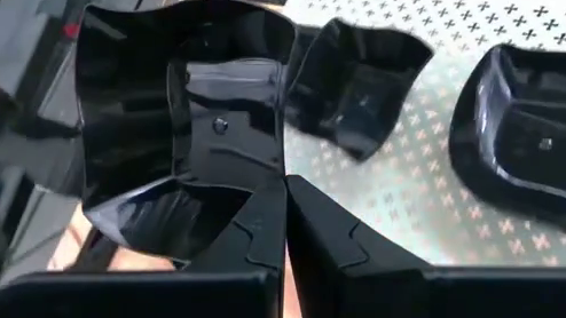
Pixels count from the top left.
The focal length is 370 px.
1. Is the square black dish located at (183, 103) nearer to the camera than the wavy-edged dish located at (355, 85), or the other way round? Answer in a sentence.
The square black dish is closer.
2. How broad is the wavy-edged dish located at (355, 85)? Answer in a sentence.
It measures about 7.6 cm.
3. Please give distance of the wavy-edged dish located at (355, 85) from the rounded-square dish located at (539, 142). Tell me briefly.
approx 11.7 cm
